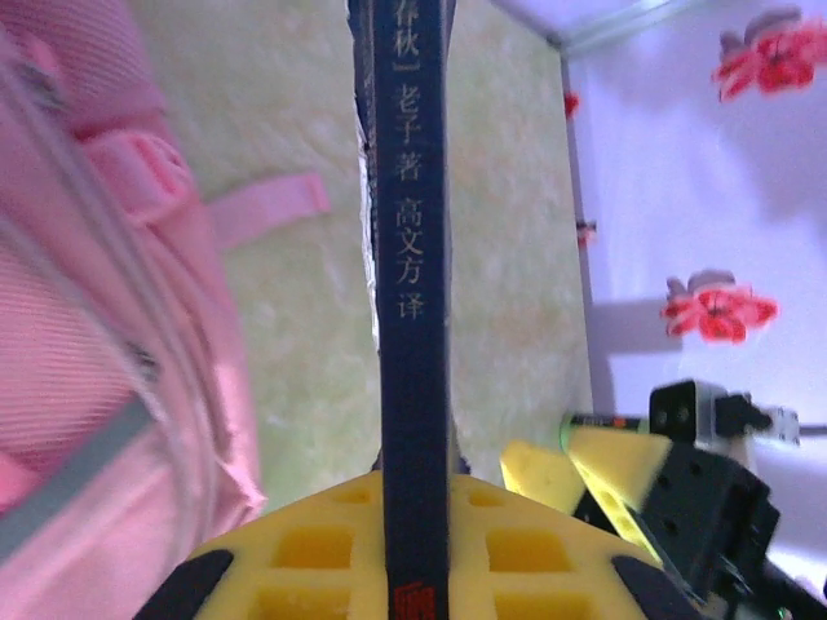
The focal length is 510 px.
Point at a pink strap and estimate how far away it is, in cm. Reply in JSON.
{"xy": [272, 203], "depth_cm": 30.2}
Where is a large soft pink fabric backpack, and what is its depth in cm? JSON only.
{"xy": [131, 452], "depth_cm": 15.5}
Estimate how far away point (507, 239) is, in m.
0.505
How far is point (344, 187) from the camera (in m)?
0.348
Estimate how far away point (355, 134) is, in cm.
36.0
